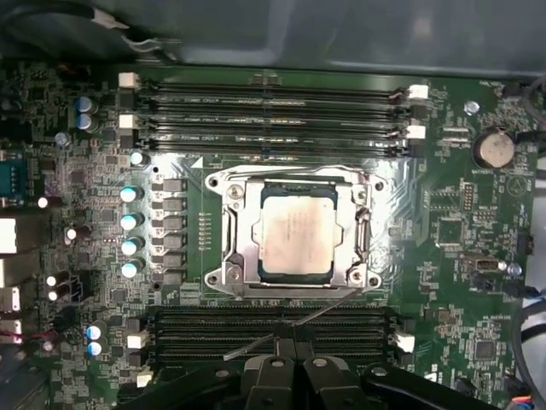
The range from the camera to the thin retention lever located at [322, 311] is 19.9 centimetres.
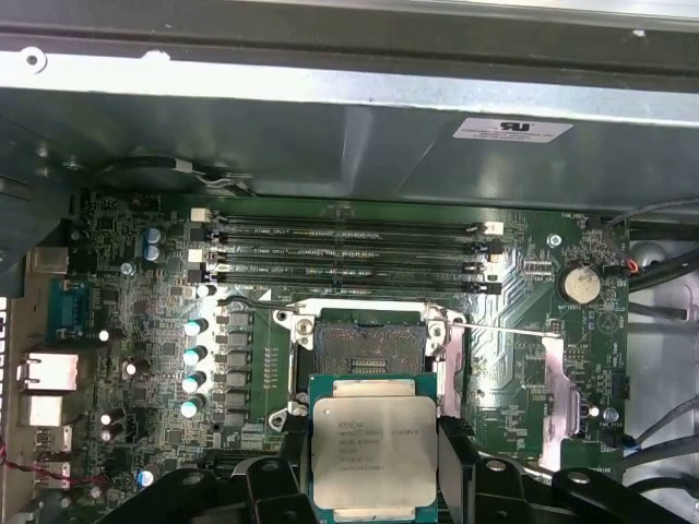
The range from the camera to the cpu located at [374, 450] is 14.9 centimetres.
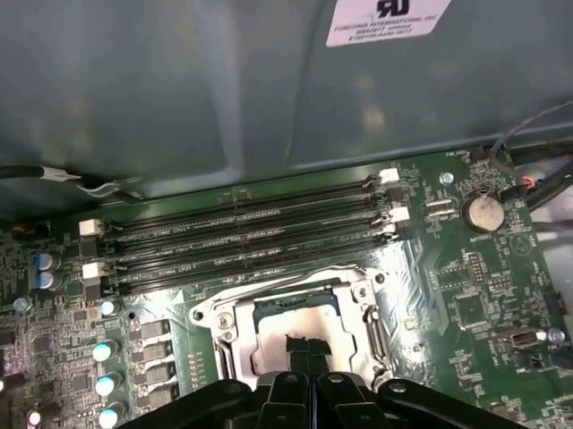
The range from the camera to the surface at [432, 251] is 19.4 centimetres.
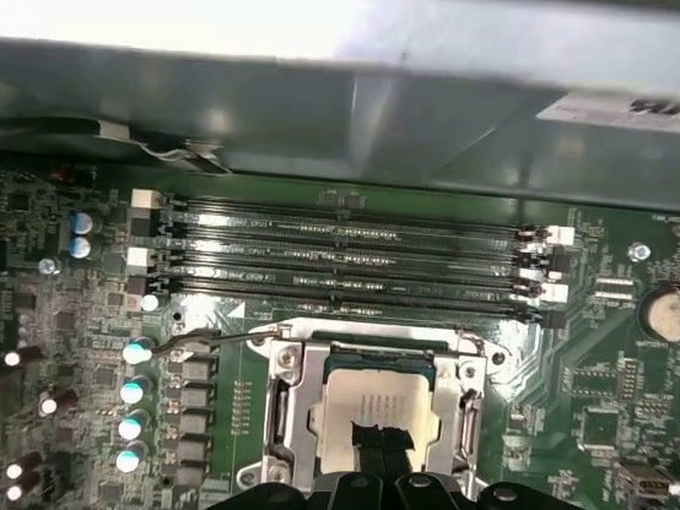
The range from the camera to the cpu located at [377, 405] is 18.5 centimetres.
